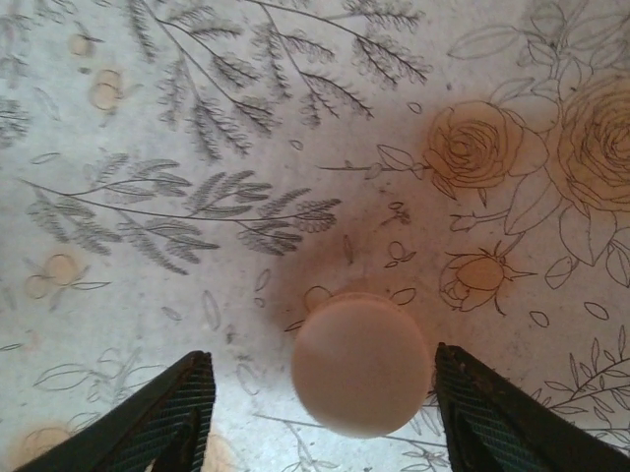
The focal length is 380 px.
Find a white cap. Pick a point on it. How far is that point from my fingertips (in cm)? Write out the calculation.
Where the fingertips would meet: pixel (324, 367), depth ≈ 9.6 cm
White cap: pixel (363, 367), depth ≈ 10.5 cm
Ahead = object depth - fingertip depth = 10.5 - 9.6 = 0.9 cm
Right of the fingertips ≈ 1.1 cm
Down from the fingertips ≈ 0.3 cm
Distance = √(ahead² + right² + down²) = √(0.9² + 1.1² + 0.3²) = 1.5 cm
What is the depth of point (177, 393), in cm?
7.3
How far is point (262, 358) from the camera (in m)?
0.121
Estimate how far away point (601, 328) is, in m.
0.108
